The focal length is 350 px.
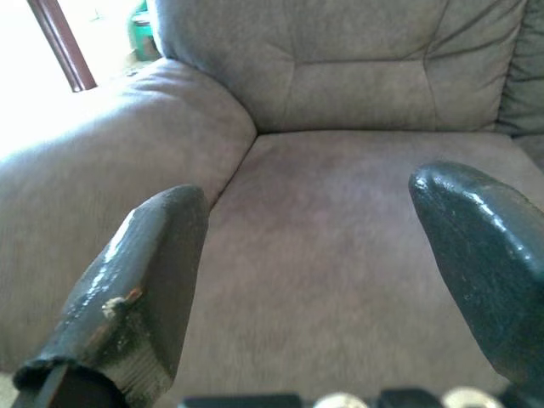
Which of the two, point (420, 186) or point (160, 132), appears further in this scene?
point (160, 132)

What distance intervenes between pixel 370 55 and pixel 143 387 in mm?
617

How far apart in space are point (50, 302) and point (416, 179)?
0.33m

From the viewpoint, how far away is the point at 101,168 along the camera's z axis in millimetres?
404

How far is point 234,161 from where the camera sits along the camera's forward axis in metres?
0.58

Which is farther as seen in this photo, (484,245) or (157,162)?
(157,162)

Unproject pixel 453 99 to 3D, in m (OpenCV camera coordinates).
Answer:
(0.312, -0.169, 0.581)

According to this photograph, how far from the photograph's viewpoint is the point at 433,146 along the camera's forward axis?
0.55 metres

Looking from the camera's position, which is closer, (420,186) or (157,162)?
(420,186)

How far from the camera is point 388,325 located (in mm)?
327

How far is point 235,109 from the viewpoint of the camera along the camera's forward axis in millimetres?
642

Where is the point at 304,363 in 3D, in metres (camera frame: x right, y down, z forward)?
(0.033, 0.156, 0.323)

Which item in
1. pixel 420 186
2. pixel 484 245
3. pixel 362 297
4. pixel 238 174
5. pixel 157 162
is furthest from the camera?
pixel 238 174

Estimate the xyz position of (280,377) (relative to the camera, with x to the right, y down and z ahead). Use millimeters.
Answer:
(9, 170, 323)

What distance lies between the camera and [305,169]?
0.53m

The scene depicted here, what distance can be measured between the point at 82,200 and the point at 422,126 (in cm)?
54.0

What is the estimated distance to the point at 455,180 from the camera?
8.1 centimetres

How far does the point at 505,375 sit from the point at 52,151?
46.4 centimetres

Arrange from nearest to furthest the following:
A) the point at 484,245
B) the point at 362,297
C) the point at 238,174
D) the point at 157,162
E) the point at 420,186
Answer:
the point at 484,245 < the point at 420,186 < the point at 362,297 < the point at 157,162 < the point at 238,174

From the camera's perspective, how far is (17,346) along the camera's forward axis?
0.29 m

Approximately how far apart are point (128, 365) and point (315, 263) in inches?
13.19

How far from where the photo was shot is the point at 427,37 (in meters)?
0.56

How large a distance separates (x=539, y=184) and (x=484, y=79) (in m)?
0.21
